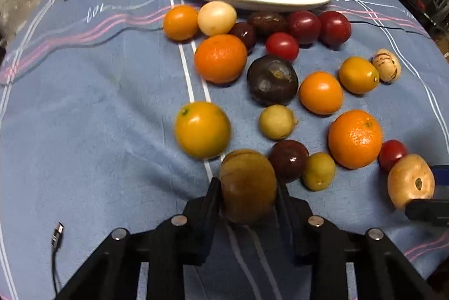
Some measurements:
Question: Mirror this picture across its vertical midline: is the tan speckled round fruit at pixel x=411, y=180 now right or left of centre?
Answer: left

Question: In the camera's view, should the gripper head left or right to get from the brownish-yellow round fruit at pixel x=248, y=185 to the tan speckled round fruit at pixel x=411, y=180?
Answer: right

